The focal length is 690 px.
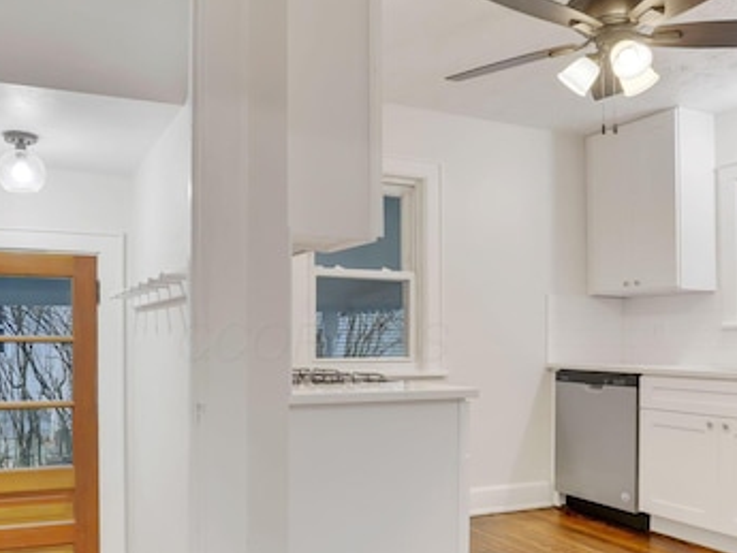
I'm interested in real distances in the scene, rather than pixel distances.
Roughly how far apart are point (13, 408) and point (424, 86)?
2803 mm

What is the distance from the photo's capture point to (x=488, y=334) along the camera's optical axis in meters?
4.58

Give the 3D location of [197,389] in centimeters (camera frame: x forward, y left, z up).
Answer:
(182, 47, -31)

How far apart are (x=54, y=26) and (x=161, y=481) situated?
5.73 ft

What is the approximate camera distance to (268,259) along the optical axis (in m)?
1.91

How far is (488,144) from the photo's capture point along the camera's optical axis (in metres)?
4.72

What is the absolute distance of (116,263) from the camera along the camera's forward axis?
134 inches

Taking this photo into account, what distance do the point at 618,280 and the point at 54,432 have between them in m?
3.63

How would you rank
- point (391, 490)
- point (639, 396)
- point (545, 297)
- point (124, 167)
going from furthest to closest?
1. point (545, 297)
2. point (639, 396)
3. point (124, 167)
4. point (391, 490)

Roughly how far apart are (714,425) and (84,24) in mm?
3523

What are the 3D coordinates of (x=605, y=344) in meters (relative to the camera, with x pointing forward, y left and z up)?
(5.04, -1.68, -0.50)

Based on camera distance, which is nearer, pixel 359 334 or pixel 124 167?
pixel 124 167

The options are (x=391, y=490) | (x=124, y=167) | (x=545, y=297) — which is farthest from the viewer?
(x=545, y=297)

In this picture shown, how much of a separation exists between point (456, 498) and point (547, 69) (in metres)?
2.47

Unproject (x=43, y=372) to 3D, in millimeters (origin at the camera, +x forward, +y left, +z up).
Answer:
(3222, 1596, -472)

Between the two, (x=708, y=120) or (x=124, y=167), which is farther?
(x=708, y=120)

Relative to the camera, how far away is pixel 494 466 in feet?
14.7

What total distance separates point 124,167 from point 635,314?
11.8ft

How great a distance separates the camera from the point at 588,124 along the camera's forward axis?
15.9ft

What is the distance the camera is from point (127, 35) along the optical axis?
249 centimetres

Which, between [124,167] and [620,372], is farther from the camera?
[620,372]

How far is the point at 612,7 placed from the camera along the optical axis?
267 cm

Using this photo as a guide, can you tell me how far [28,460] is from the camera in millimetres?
3154
